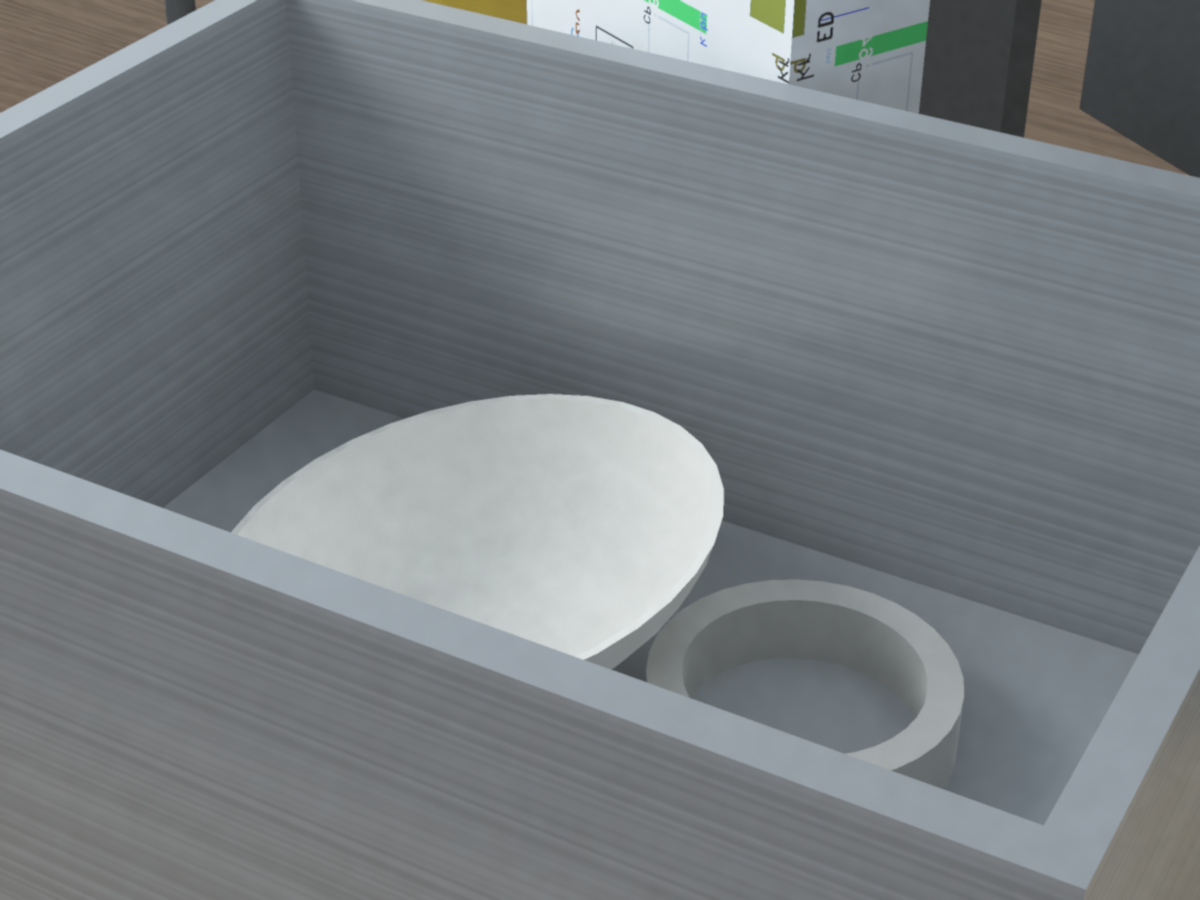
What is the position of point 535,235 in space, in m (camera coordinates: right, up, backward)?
(-0.023, 0.075, -0.760)

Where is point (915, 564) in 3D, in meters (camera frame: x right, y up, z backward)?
(0.109, -0.040, -0.747)

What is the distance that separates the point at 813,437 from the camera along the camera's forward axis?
742mm

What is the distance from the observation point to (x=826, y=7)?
0.692 meters

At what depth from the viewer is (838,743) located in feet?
2.231

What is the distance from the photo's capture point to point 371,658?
1.517 feet

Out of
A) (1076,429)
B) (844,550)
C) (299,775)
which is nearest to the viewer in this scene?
(299,775)

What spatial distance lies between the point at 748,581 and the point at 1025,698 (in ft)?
0.347

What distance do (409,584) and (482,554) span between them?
1.07 inches

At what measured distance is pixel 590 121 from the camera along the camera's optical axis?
2.377 ft

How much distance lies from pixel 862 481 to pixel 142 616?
0.315 meters

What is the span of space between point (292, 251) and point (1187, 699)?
1.489 feet

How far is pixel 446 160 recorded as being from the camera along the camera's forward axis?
76.3 centimetres

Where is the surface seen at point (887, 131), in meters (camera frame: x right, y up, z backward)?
(0.089, 0.099, -0.671)

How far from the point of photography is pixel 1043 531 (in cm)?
71.4

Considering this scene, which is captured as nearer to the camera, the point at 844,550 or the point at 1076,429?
the point at 1076,429

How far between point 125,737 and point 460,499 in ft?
0.826

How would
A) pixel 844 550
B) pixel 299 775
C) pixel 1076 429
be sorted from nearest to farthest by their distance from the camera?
pixel 299 775
pixel 1076 429
pixel 844 550

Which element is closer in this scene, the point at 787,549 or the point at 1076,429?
the point at 1076,429

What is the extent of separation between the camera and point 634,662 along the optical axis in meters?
0.713

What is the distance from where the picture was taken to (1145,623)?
0.712m

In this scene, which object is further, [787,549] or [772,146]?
[787,549]
